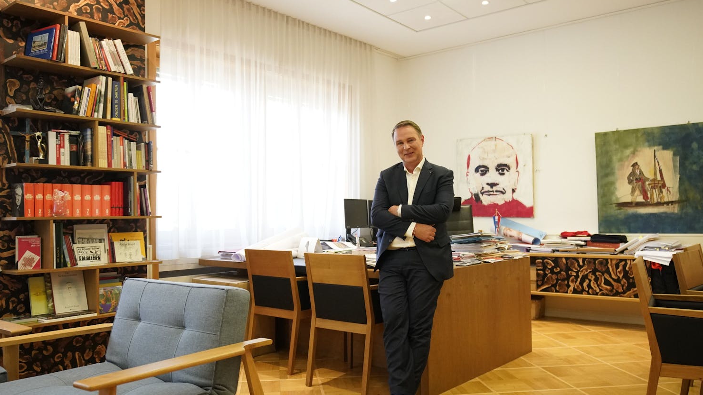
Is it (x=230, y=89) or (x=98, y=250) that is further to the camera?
(x=230, y=89)

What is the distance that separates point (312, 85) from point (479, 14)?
187 cm

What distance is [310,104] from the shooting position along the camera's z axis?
241 inches

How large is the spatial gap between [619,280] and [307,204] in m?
3.14

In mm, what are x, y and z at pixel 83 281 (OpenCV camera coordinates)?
(-1779, 558, 3813)

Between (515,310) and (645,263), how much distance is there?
176cm

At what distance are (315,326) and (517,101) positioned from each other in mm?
4025

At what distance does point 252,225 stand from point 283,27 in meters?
2.06

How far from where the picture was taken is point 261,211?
5502mm

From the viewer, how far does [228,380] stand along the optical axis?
2263 mm

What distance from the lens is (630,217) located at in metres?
5.67

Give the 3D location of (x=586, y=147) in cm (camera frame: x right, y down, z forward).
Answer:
(247, -53, 600)

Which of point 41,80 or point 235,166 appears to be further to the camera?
point 235,166

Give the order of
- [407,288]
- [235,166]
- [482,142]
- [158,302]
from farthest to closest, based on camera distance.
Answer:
[482,142] → [235,166] → [407,288] → [158,302]

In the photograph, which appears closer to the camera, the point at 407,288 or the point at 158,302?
the point at 158,302

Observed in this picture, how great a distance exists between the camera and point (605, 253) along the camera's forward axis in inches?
214

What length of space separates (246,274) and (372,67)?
130 inches

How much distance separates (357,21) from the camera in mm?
6026

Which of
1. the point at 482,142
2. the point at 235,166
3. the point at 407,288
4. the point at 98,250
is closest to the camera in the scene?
the point at 407,288

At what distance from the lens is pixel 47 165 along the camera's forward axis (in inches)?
137

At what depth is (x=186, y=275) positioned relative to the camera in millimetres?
4857

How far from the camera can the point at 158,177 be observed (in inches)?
183

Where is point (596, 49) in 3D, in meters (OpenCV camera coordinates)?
(2.56, -1.55, 5.96)
